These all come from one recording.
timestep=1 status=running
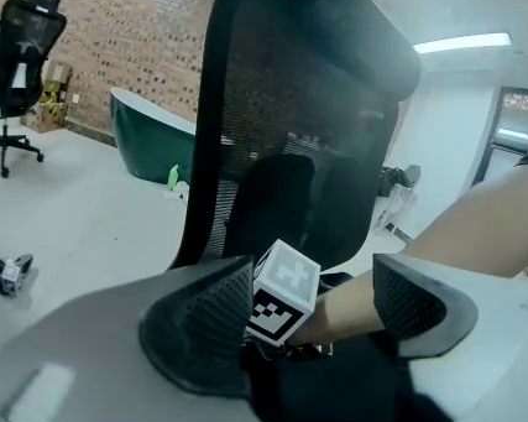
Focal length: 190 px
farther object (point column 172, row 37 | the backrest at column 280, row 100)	point column 172, row 37
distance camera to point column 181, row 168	1667 millimetres
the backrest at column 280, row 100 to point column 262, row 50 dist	82 millimetres
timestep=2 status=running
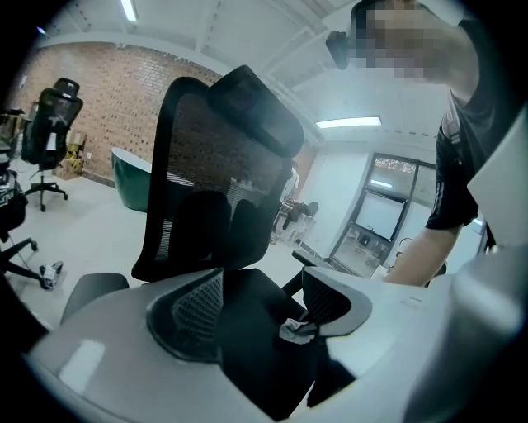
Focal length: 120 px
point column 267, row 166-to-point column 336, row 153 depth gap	2175 millimetres
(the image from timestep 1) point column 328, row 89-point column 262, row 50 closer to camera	point column 262, row 50
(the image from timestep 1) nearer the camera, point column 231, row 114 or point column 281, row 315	point column 281, row 315
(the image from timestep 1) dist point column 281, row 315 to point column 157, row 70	2450 millimetres
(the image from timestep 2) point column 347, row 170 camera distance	2352 millimetres
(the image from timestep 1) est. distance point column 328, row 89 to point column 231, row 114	188 millimetres
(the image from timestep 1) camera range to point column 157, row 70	1641 millimetres
